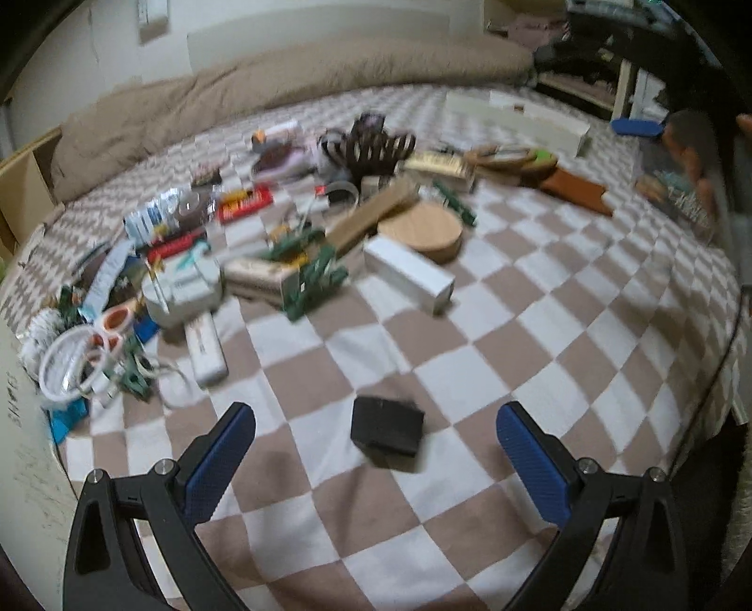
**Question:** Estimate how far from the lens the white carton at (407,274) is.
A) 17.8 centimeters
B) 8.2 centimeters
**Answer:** A

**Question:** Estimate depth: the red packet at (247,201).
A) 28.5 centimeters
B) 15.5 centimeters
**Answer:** A

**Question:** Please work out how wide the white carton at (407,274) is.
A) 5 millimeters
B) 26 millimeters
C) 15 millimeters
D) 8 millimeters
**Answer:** B

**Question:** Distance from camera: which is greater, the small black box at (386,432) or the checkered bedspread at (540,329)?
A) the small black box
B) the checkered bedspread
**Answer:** B

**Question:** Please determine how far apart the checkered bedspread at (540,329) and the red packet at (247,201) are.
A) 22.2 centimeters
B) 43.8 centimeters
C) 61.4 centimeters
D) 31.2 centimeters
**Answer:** D

